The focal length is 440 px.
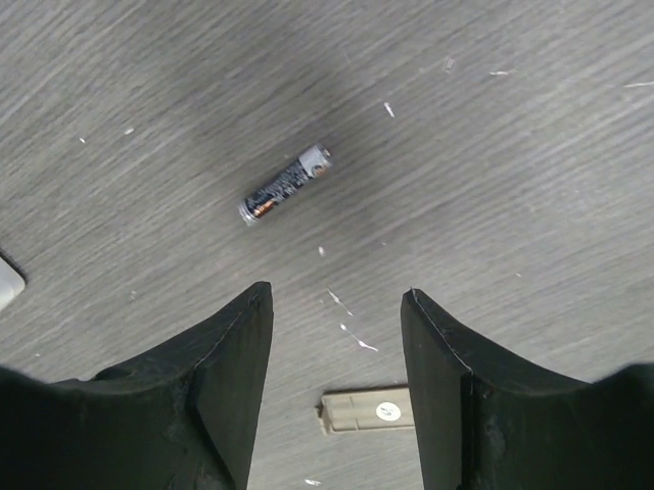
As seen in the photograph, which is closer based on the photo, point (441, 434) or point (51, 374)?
point (441, 434)

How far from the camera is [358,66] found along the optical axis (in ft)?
0.519

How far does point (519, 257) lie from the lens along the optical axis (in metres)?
0.175

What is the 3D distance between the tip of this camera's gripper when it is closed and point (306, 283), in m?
0.047

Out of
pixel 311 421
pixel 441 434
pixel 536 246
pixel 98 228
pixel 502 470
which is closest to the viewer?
pixel 502 470

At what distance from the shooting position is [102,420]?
48 mm

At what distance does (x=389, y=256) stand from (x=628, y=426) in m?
0.148

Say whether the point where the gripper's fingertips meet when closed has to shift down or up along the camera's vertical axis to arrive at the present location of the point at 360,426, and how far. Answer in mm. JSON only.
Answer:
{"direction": "down", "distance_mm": 73}

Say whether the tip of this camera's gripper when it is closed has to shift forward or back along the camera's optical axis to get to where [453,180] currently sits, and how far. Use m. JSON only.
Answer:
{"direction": "forward", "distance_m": 0.019}

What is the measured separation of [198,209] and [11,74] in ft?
0.294

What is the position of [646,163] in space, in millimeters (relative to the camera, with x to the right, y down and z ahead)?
(116, -30, 154)

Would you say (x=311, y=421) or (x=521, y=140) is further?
(x=311, y=421)

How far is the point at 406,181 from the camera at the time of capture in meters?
0.171

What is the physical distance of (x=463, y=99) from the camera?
157mm

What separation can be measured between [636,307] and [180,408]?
0.604 ft

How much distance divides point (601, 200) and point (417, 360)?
105 millimetres

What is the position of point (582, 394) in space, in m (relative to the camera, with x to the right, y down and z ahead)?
(0.025, 0.014, 0.041)

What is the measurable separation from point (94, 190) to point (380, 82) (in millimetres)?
129

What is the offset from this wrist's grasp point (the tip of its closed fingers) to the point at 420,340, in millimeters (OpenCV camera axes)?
(20, 6, -41)

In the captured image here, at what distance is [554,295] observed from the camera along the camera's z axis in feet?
0.586

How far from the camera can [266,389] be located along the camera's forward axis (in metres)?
0.221

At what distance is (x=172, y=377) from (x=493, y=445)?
2.01 inches

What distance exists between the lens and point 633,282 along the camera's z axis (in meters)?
0.171

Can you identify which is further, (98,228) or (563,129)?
(98,228)

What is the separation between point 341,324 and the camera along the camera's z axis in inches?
7.87

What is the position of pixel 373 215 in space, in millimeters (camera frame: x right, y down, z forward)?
(19, -12, 178)

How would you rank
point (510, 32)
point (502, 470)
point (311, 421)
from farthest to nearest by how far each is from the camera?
point (311, 421) > point (510, 32) > point (502, 470)
